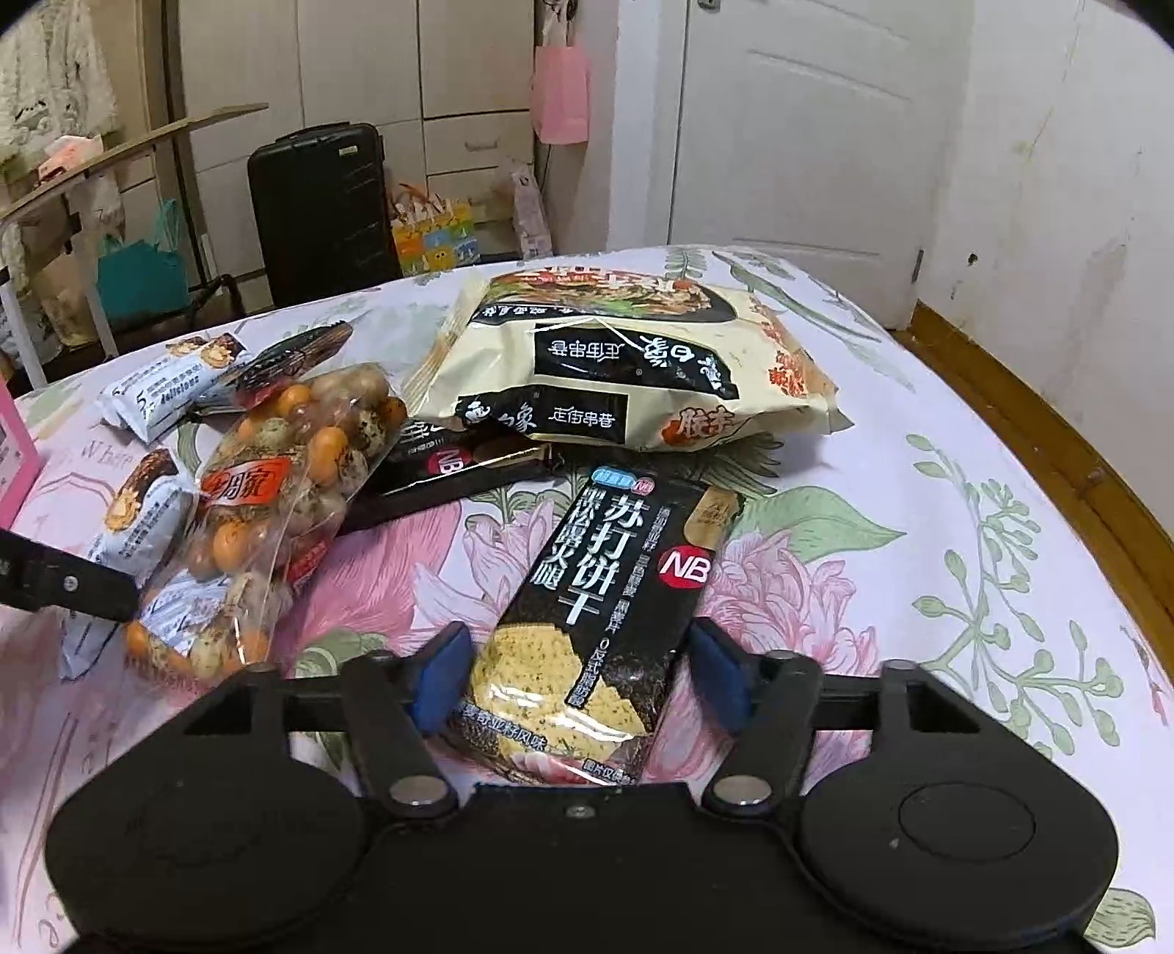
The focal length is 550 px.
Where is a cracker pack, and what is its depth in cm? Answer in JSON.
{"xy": [602, 617], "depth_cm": 14.0}
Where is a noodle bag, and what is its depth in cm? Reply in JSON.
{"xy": [632, 360], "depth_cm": 18.6}
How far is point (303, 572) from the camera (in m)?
0.160
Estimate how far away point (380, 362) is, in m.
0.286
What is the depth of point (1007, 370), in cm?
109.9
